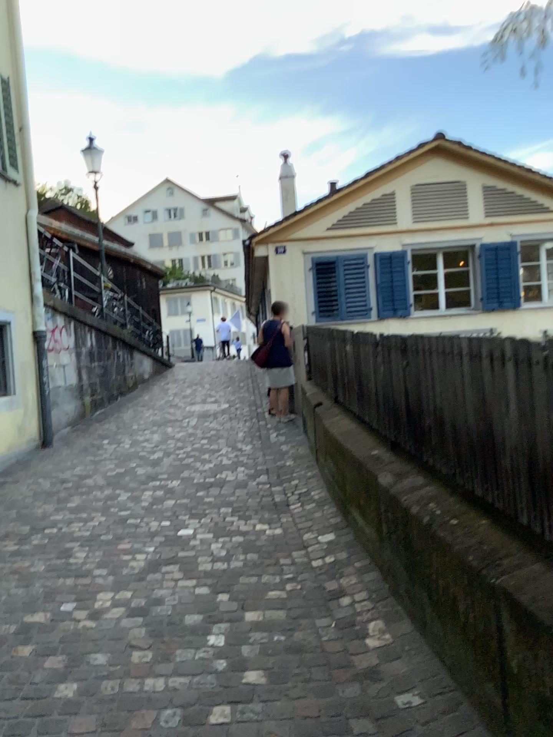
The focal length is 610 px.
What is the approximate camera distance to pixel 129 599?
10.3ft

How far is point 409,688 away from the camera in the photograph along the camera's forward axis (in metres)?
2.25

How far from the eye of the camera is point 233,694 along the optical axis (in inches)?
91.0

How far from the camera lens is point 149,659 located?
2566mm

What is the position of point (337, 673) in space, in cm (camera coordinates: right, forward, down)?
(24, 241, 124)

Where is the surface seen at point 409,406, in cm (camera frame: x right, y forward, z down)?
(64, 292, 22)

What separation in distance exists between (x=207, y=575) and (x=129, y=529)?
1017mm

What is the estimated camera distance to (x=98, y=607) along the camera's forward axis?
3.05 metres

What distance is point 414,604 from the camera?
2600 millimetres

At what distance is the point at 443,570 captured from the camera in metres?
2.18

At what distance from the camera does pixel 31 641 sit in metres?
2.73

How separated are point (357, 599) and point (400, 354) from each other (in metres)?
1.22

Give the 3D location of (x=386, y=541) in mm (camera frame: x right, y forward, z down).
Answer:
(556, 3066, 909)

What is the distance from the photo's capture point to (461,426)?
7.57 feet

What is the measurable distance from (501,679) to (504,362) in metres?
0.94
